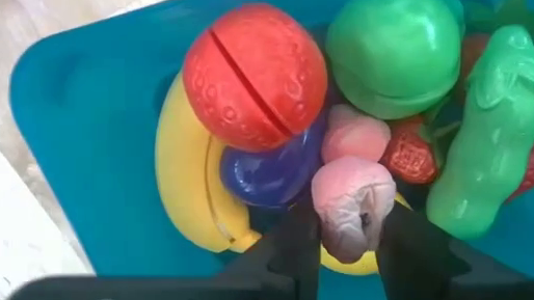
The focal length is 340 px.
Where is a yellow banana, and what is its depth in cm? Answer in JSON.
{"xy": [187, 186], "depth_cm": 13.1}
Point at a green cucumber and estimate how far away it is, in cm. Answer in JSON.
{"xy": [487, 130], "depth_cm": 12.0}
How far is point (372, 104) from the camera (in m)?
0.129
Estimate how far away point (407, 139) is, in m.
0.139
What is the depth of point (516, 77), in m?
0.113
